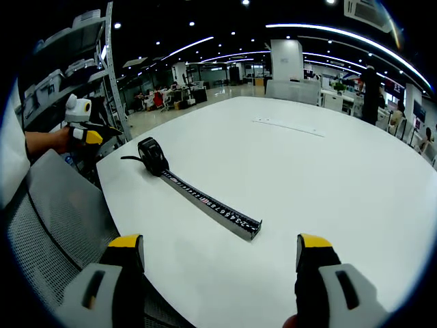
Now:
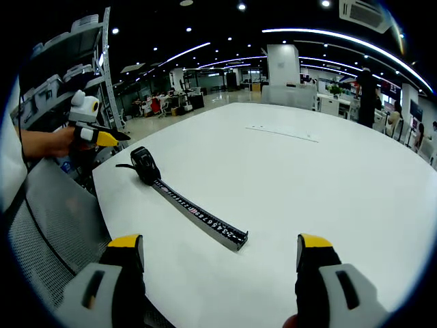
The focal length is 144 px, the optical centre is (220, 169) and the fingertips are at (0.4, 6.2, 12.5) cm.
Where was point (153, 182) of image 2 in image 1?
[162, 173]
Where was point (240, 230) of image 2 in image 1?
[254, 219]
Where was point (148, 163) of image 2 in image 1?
[157, 154]
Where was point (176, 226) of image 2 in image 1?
[187, 216]
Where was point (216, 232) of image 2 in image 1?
[230, 222]
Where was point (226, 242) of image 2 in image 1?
[239, 231]
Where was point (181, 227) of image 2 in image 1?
[191, 217]
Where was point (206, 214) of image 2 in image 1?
[218, 204]
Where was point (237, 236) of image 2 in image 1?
[251, 225]
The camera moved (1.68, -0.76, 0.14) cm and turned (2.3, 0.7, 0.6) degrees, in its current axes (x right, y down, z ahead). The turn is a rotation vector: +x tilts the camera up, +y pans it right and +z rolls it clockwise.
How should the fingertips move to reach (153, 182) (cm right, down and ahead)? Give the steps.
Same point in image 1: (162, 173)
Lens distortion: small
Without the rotation = (162, 173) rotated by (-2.3, -0.7, -0.6) degrees = (160, 179)
Disparity in x = 160 - 153 = 7 px, too small to triangulate
Depth by eye ≈ 31.9 cm
Right of the camera ≈ -16.1 cm
Down from the camera ≈ 3.3 cm
Offset = (right, down, depth) - fingertips = (-16.1, 3.3, 31.9) - (0.4, 6.2, 12.5) = (-16.5, -2.9, 19.4) cm
Is that point where the fingertips would close? no
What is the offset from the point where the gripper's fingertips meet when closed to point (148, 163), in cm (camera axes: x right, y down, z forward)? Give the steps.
Same point in image 1: (157, 154)
Lens distortion: small
Without the rotation = (157, 154) rotated by (-2.3, -0.7, -0.6) degrees = (155, 160)
Disparity in x = 155 - 148 = 7 px, too small to triangulate
Depth by eye ≈ 31.1 cm
Right of the camera ≈ -17.1 cm
Down from the camera ≈ -1.3 cm
Offset = (right, down, depth) - fingertips = (-17.1, -1.3, 31.1) - (0.4, 6.2, 12.5) = (-17.5, -7.5, 18.6) cm
Is that point where the fingertips would close? no
